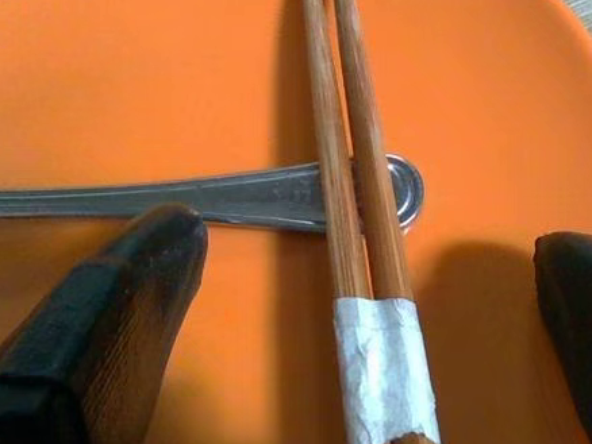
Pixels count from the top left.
Judging from the image, how far is the spot at pixel (272, 433) from the tape seen at (385, 370)? (in m) -> Around 0.028m.
What's the length of the vector from the spot at pixel (348, 128) to the spot at pixel (489, 192)? (in m) -> approx 0.033m
Identify the one closer to the camera: the spot at pixel (561, 91) or the tape seen at (385, 370). -> I'd say the tape seen at (385, 370).
